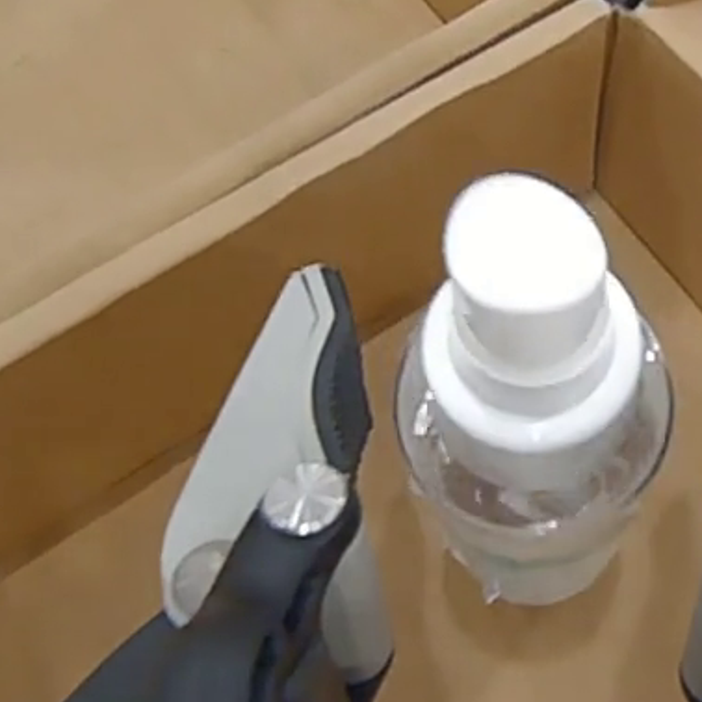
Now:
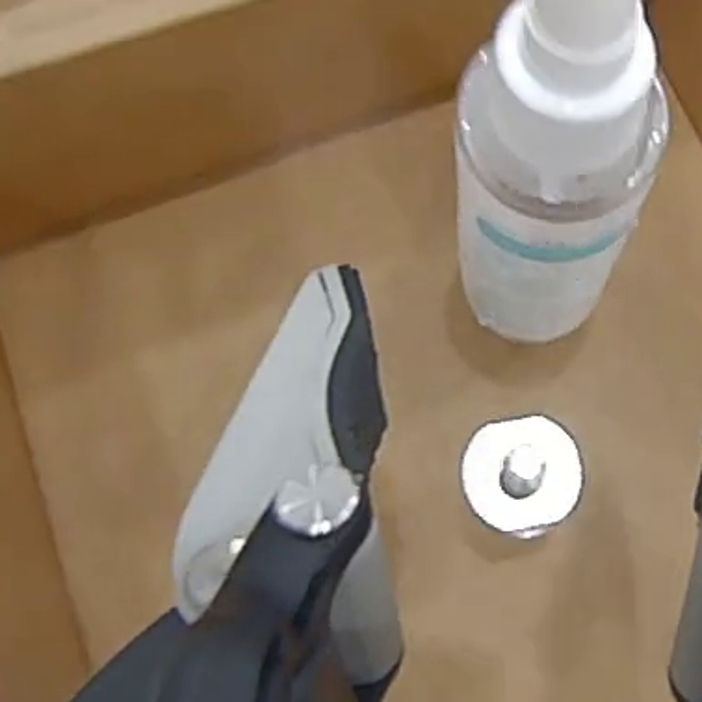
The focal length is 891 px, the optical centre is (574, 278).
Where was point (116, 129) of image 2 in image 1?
[1, 470]
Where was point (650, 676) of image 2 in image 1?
out of view
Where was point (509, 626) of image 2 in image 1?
out of view
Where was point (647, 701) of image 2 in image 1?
out of view
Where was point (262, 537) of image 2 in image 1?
on the gripper
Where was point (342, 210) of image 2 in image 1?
hidden
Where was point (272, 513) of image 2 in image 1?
on the gripper
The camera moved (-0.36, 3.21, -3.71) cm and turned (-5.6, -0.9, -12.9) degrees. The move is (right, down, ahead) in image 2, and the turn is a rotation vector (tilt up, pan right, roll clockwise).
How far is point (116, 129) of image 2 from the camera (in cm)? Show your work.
Same point in image 1: (1, 470)
Lens distortion: small
With the camera's turn undone = (1, 470) rotated by (5.6, 0.9, 12.9) degrees = (7, 252)
Shift in y = 252 - 129 = 123 px
Pixels from centre = 252 - 278 = -26 px
Depth = (focal length * move down - pixels from centre * move ahead) / shift = (891 * 3.21 - (-26) * (-3.71)) / 123 = (2860.11 - 96.46) / 123 = 2763.65 / 123 = 22.5 cm
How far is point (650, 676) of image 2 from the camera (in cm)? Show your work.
Same point in image 1: out of view, so can't triangulate
Depth by eye ~ 22.2 cm
